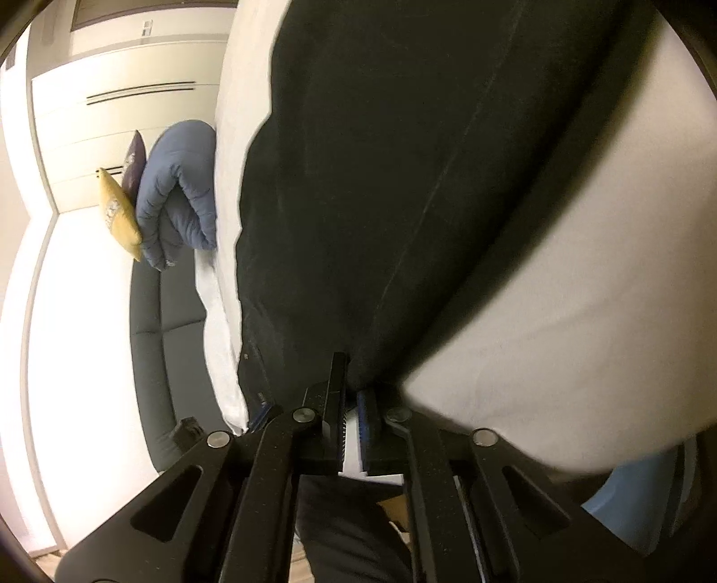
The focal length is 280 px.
From the surface at column 343, row 109 to the surface at column 137, row 363 it is 187.1 cm.
Going straight from the surface at column 392, row 188 to the surface at column 386, row 180 covers 0.4 cm.
The distance separating the surface at column 468, row 337 and the surface at column 302, row 422 is roughly 5.8 cm.
